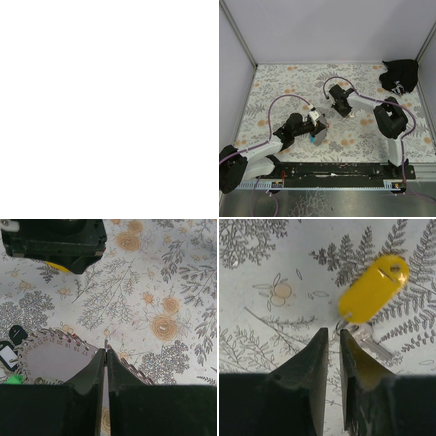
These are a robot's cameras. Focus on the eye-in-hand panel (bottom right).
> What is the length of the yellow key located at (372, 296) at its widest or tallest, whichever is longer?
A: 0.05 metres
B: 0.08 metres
A: 0.05 metres
